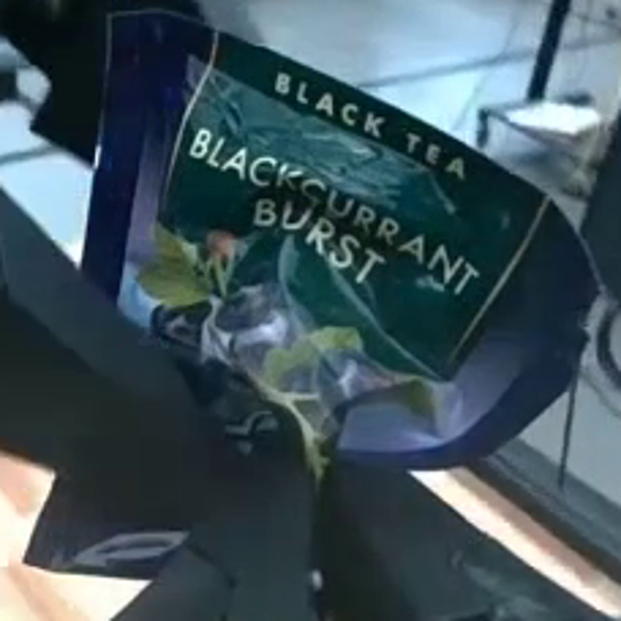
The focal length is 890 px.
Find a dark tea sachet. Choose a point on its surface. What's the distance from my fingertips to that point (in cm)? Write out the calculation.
Where the fingertips would meet: at (303, 471), depth ≈ 10.9 cm
Dark tea sachet: at (349, 271), depth ≈ 11.5 cm
Forward = object depth - fingertip depth = 11.5 - 10.9 = 0.6 cm
Right of the fingertips ≈ 0.7 cm
Down from the fingertips ≈ -2.5 cm
Total distance = √(forward² + right² + down²) = √(0.6² + 0.7² + (-2.5)²) = 2.7 cm
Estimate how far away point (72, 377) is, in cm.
9.7
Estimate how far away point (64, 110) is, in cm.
16.6
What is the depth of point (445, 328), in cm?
11.4
